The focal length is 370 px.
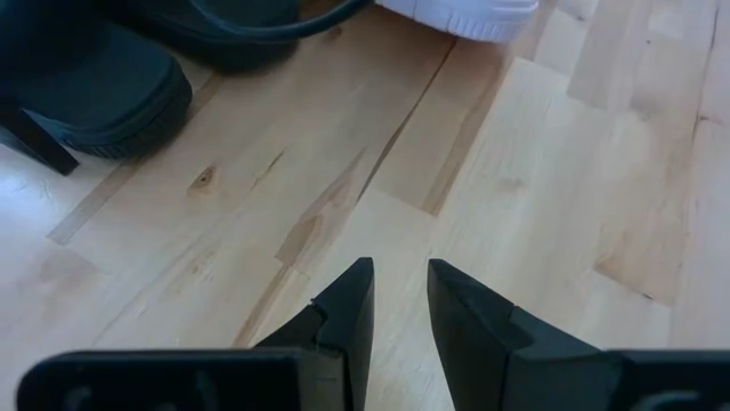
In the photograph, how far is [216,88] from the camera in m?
0.261

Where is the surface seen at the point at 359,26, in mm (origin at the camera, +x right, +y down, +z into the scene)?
(-7, -152, 306)

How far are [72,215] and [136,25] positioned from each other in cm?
14.4

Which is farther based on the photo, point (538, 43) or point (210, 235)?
point (538, 43)

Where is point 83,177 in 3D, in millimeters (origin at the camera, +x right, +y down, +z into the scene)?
(-171, -19, 220)

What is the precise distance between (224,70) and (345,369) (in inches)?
10.35

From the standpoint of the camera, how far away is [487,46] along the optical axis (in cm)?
30.1

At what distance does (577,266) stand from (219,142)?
23.7 cm

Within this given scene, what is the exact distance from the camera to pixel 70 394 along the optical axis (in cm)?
3.6

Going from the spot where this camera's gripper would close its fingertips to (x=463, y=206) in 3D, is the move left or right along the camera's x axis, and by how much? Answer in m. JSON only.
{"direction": "right", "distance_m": 0.050}

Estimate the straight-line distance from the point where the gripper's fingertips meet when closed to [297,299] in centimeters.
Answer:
10.4

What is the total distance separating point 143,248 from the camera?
203 millimetres

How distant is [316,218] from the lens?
0.722 ft

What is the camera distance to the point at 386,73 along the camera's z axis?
0.285 meters

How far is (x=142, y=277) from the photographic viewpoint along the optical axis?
196 mm

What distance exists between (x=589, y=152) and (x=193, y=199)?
0.262 metres

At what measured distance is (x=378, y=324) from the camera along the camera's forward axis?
7.71 inches

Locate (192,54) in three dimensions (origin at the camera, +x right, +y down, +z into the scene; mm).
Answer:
(-127, -111, 263)

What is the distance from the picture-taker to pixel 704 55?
310mm

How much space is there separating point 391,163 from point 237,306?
0.127 metres

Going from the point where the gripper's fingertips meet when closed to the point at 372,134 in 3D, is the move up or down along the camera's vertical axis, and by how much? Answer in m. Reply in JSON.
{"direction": "up", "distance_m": 0.071}

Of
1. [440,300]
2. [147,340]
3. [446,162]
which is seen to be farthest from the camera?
[446,162]

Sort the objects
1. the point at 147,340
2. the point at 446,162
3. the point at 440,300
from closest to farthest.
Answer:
the point at 440,300, the point at 147,340, the point at 446,162

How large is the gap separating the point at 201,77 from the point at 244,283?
0.160 metres

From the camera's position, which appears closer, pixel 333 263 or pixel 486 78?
pixel 333 263

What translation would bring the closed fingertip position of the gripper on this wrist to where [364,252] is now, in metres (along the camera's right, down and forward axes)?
(-0.012, 0.006, 0.104)

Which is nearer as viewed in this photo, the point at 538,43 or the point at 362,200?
the point at 362,200
